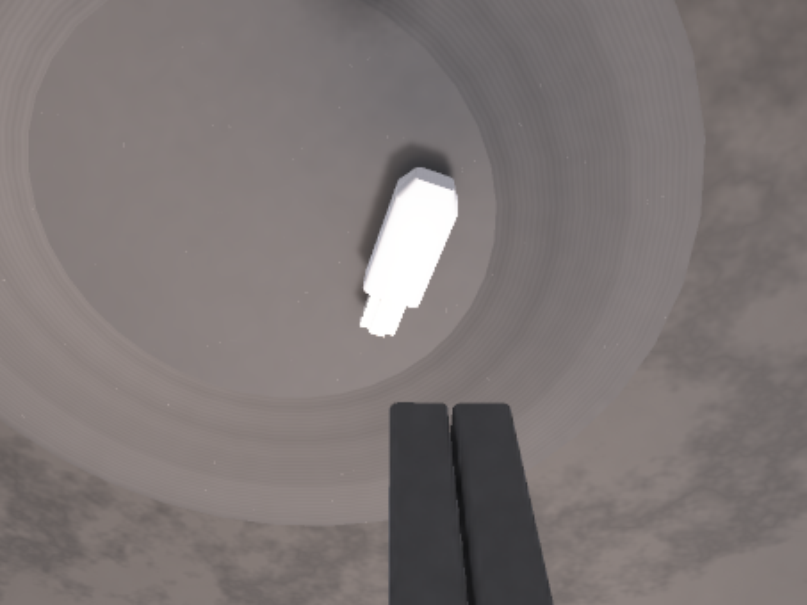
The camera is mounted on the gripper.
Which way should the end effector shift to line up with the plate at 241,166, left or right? left
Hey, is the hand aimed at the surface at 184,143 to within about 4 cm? no
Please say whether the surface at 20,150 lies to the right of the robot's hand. no
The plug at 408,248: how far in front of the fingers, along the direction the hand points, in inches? approximately 3.7 in
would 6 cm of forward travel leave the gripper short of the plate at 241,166 yes
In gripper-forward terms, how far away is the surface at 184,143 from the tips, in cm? approximately 11.3 cm
